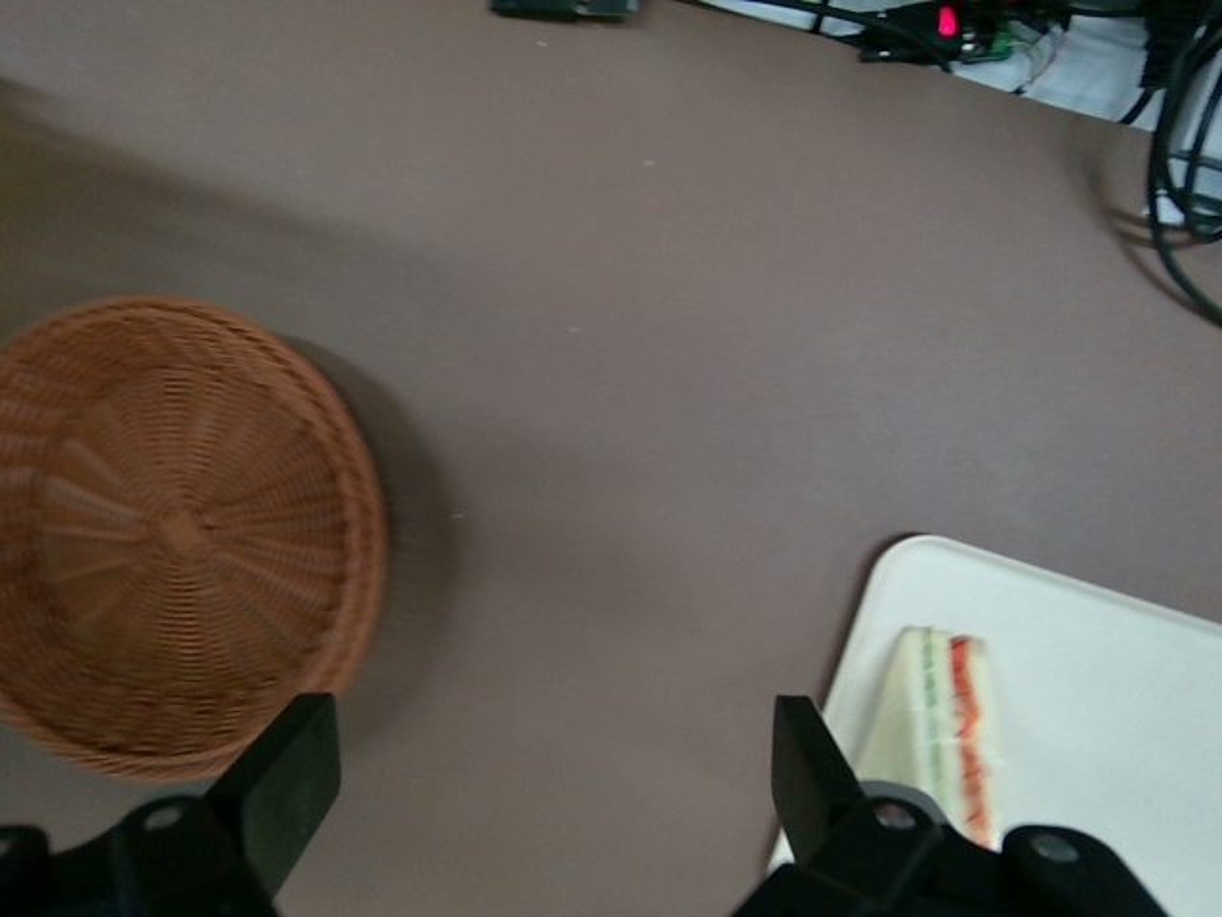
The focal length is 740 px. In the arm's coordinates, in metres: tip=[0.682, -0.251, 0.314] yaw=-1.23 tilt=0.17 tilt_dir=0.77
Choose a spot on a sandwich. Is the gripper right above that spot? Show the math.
Sandwich: pixel (948, 738)
Where the gripper would land: (629, 542)
Offset right in the image ≈ 0.183 m
Offset up in the image ≈ -0.107 m
Image right, in the arm's axes = (cos(yaw), sin(yaw)) = (cos(-1.23), sin(-1.23)) = (0.334, -0.942)
Image up, in the arm's axes = (-sin(yaw), cos(yaw)) = (0.942, 0.334)
Move = offset right * image right + offset up * image up = 0.183 * (0.334, -0.942) + (-0.107) * (0.942, 0.334) = (-0.040, -0.208) m
Goal = tip + move = (0.682, -0.251) + (-0.040, -0.208) = (0.642, -0.459) m
Length of the move = sqrt((-0.040)^2 + (-0.208)^2) = 0.212 m
Lined up (within 0.02 m)? 0.212 >= 0.02, so no
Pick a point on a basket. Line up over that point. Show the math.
Basket: pixel (170, 537)
Where the gripper would land: (629, 542)
Offset right in the image ≈ -0.298 m
Offset up in the image ≈ 0.006 m
Image right, in the arm's axes = (cos(yaw), sin(yaw)) = (cos(-1.23), sin(-1.23)) = (0.334, -0.942)
Image up, in the arm's axes = (-sin(yaw), cos(yaw)) = (0.942, 0.334)
Move = offset right * image right + offset up * image up = -0.298 * (0.334, -0.942) + 0.006 * (0.942, 0.334) = (-0.094, 0.283) m
Goal = tip + move = (0.682, -0.251) + (-0.094, 0.283) = (0.588, 0.032) m
Length of the move = sqrt((-0.094)^2 + 0.283^2) = 0.298 m
Lined up before the move (within 0.02 m)? 0.298 >= 0.02, so no
